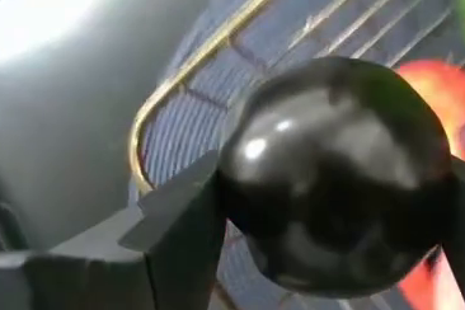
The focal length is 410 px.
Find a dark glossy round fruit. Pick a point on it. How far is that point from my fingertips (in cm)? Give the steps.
Where the fingertips would meet: at (330, 169), depth ≈ 11.0 cm
Dark glossy round fruit: at (334, 182), depth ≈ 7.9 cm
Forward = object depth - fingertip depth = 7.9 - 11.0 = -3.1 cm
Right of the fingertips ≈ -0.2 cm
Down from the fingertips ≈ -0.3 cm
Total distance = √(forward² + right² + down²) = √((-3.1)² + (-0.2)² + (-0.3)²) = 3.1 cm
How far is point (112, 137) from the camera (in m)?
0.296
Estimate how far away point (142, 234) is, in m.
0.063
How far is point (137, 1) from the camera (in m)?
0.309
